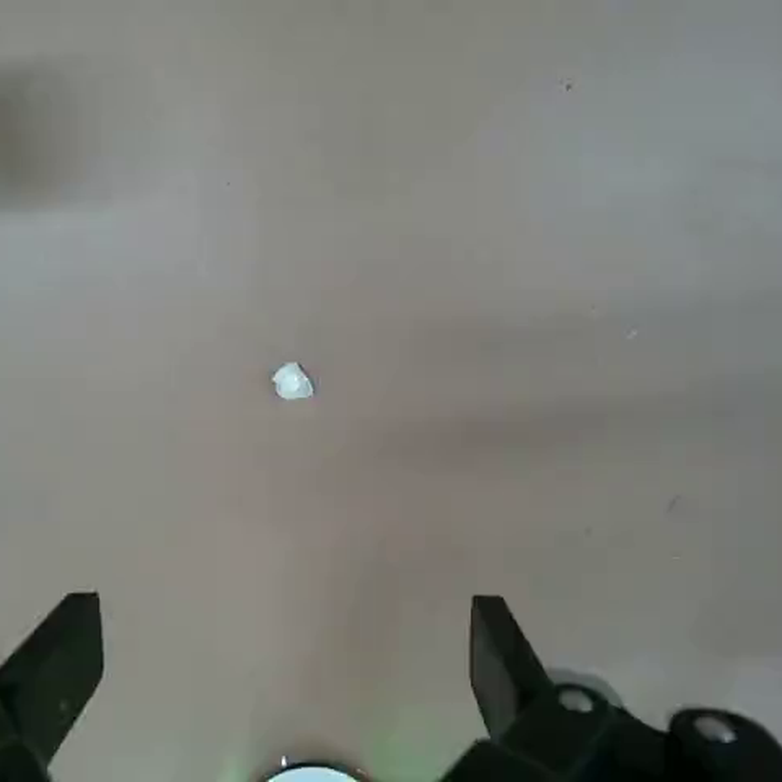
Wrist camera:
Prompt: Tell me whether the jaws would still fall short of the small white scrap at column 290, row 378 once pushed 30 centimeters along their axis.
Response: yes

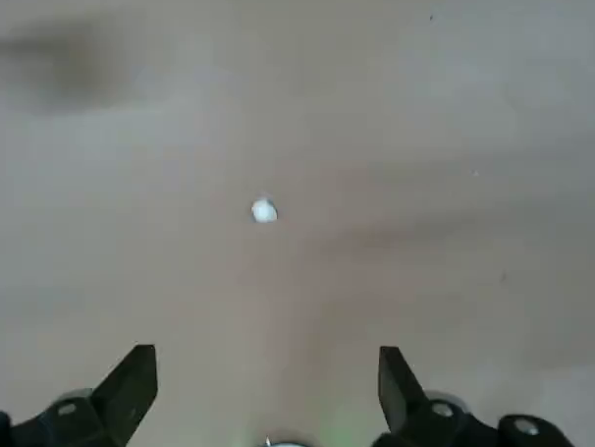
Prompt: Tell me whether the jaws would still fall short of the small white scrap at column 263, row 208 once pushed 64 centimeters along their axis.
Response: no

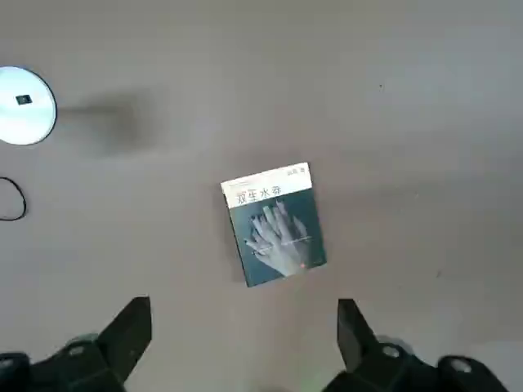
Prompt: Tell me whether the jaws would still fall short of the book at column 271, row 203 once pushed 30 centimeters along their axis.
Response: yes

